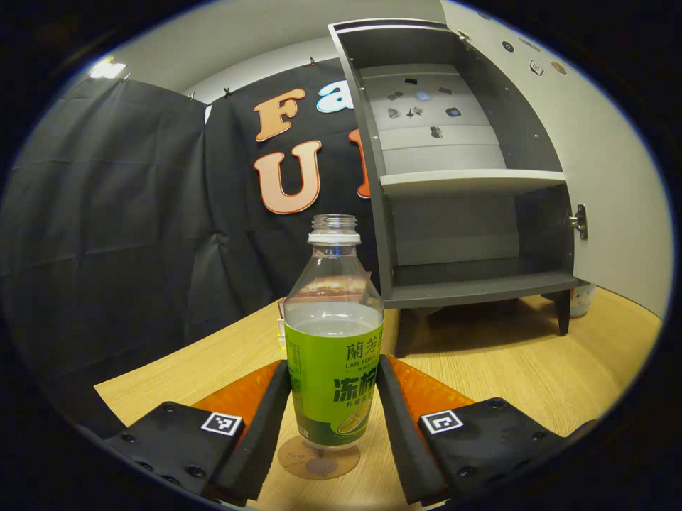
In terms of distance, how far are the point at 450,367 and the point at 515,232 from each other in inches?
17.36

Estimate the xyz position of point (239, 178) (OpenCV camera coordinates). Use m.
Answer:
(-0.467, -0.407, 0.920)

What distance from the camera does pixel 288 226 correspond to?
2.876 ft

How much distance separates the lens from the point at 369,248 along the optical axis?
0.783 metres

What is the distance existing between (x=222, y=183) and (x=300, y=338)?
41.56 inches

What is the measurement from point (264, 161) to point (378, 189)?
2.411 ft

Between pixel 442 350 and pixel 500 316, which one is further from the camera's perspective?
pixel 500 316

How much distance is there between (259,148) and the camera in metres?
0.864

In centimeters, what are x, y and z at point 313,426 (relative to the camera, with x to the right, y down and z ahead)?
(-1.7, 13.3, 11.3)

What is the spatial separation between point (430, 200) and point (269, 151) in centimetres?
71.1

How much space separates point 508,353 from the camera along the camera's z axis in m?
0.303

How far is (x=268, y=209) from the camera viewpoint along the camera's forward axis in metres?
0.888

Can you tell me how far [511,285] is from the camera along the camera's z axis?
0.999ft

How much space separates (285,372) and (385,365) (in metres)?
0.063

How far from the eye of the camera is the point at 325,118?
771 millimetres

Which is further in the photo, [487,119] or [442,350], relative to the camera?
[487,119]

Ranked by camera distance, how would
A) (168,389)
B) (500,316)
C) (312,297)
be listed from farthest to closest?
(500,316), (168,389), (312,297)

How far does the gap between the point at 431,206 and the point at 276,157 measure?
65.9cm

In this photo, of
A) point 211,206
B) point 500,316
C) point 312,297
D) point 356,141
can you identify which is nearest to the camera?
point 312,297

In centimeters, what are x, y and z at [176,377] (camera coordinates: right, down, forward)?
(-31.9, 27.2, 29.5)

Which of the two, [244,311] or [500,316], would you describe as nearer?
[500,316]

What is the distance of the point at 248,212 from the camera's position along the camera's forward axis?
0.934 meters

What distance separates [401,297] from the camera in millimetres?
355
